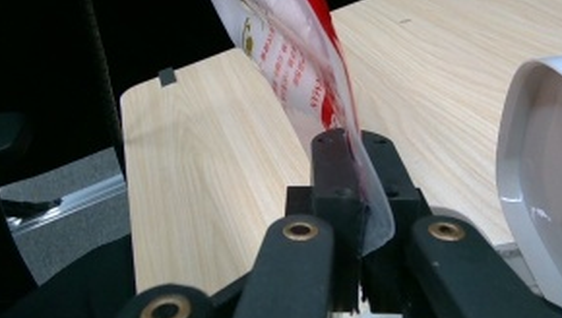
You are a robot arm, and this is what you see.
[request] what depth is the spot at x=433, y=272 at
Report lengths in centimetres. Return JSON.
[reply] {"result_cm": 6.4}
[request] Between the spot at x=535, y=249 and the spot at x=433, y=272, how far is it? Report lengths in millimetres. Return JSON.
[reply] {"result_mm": 114}
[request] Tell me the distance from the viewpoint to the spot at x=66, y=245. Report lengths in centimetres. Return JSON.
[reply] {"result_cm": 129.4}
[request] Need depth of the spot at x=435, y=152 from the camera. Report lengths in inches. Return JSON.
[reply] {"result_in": 13.7}
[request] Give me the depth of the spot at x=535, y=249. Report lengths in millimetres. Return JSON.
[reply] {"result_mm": 151}
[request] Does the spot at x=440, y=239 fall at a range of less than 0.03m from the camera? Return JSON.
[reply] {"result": false}
